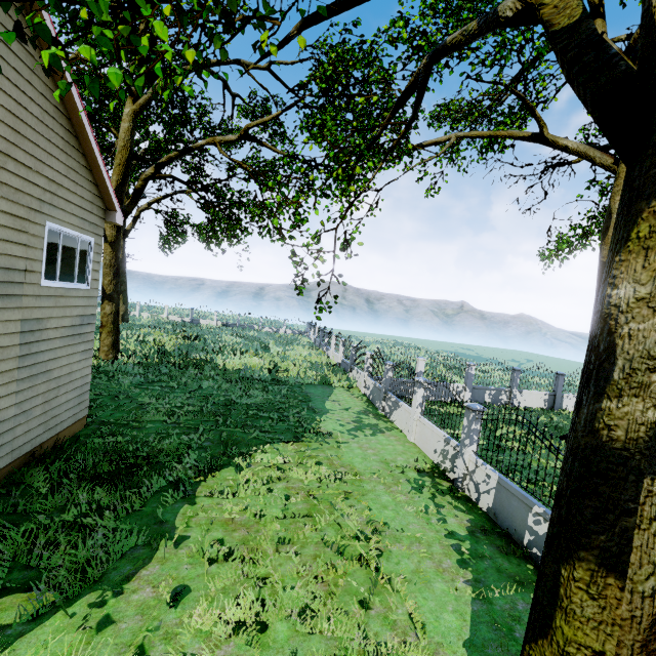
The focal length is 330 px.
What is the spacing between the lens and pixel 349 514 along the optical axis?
7.12 m

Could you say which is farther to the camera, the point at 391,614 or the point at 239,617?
the point at 391,614

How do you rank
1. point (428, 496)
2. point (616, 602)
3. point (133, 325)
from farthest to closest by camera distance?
point (133, 325)
point (428, 496)
point (616, 602)

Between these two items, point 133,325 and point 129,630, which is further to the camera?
point 133,325

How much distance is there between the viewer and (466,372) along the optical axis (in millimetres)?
19750

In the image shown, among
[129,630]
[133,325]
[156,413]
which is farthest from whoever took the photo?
[133,325]

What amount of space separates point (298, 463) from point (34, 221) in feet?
26.9

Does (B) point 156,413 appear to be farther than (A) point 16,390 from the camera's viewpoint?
Yes

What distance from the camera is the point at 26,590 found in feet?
14.9

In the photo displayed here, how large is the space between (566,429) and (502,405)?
428 centimetres

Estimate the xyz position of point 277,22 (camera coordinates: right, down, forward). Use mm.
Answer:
(-579, -3489, 3740)

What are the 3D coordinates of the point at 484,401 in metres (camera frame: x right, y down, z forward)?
(9.55, 4.48, 20.03)

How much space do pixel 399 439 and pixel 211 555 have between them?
26.4ft

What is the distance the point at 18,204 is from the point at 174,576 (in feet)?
23.8

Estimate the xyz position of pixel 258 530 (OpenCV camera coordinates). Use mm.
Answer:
(-1332, 3896, 6312)

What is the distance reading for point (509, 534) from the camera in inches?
290

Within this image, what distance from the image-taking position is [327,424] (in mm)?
12562

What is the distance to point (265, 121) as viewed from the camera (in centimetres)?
1412

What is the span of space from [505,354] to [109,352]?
72.2 meters

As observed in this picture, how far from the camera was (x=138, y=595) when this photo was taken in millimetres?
4684

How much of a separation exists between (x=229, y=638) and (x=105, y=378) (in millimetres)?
13771

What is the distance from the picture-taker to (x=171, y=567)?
522 centimetres

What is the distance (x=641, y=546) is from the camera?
217 cm
